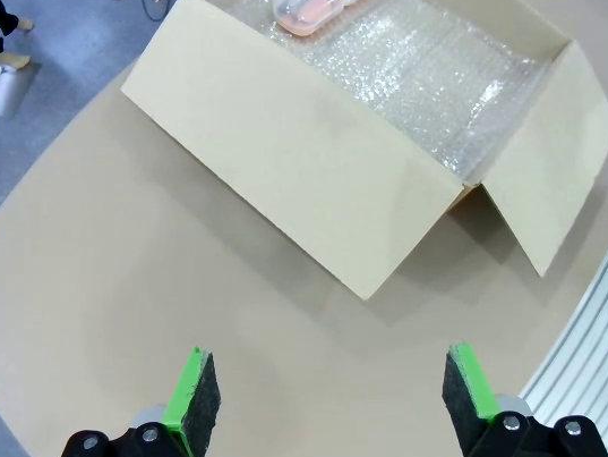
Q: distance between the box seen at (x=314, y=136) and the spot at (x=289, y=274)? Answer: Taking depth into account, the box seen at (x=314, y=136) and the spot at (x=289, y=274) are 13.8 cm apart.
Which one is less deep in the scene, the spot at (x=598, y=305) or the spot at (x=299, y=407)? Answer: Comparing how far the spot at (x=598, y=305) and the spot at (x=299, y=407) are from the camera, the nearer is the spot at (x=299, y=407).
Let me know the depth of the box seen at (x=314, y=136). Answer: The estimated depth of the box seen at (x=314, y=136) from the camera is 34.5 cm.
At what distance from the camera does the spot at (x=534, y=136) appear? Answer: The camera sees the spot at (x=534, y=136) at a depth of 32.4 cm.
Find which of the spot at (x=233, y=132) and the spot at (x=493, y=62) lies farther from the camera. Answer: When the spot at (x=233, y=132) and the spot at (x=493, y=62) are compared by camera distance, the farther is the spot at (x=493, y=62).
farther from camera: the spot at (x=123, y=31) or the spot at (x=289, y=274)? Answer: Between the spot at (x=123, y=31) and the spot at (x=289, y=274), the greater distance from the camera belongs to the spot at (x=123, y=31).
